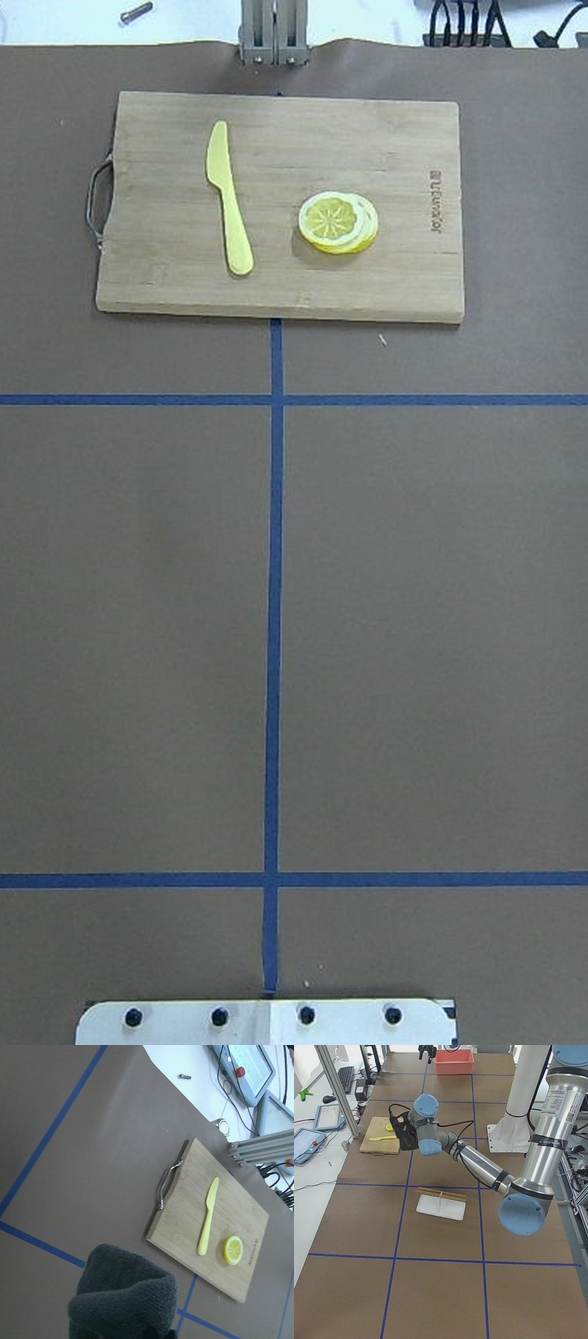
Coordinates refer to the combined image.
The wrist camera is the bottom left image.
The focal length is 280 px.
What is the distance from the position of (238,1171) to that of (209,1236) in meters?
0.202

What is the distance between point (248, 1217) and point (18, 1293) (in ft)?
1.768

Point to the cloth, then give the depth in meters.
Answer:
[125,1299], 0.135 meters

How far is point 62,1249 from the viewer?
0.425 m

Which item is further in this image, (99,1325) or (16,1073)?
(16,1073)

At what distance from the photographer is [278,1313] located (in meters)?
0.795

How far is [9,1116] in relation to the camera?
39.2 centimetres

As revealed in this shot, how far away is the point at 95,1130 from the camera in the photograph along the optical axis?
0.474 metres

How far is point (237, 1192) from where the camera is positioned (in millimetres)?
687

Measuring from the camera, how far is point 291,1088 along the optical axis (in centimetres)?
114.4

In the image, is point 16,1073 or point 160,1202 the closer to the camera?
point 16,1073

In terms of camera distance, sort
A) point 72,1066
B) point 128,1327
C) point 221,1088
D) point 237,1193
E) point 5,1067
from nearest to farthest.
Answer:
point 128,1327 < point 5,1067 < point 72,1066 < point 237,1193 < point 221,1088

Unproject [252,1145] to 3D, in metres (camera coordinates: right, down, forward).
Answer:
(0.237, -0.104, 0.647)

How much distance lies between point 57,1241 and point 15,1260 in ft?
0.205

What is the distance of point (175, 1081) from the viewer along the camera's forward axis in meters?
0.751

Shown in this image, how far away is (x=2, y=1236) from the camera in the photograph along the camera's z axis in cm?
37.5

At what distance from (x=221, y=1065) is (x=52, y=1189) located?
0.672 meters

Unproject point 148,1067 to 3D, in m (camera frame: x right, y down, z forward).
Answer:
(0.003, -0.243, 0.556)
